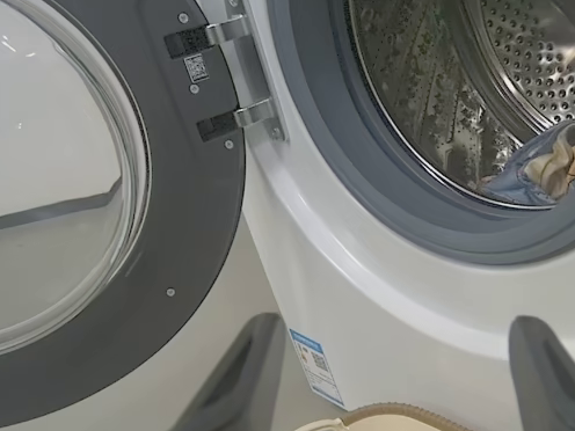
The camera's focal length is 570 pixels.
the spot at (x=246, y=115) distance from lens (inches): 20.9
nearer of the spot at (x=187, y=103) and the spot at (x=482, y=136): spot at (x=187, y=103)
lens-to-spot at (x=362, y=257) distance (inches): 21.2
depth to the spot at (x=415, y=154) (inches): 20.7
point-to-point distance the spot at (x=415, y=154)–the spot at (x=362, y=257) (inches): 4.4
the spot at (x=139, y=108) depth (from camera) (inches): 19.1
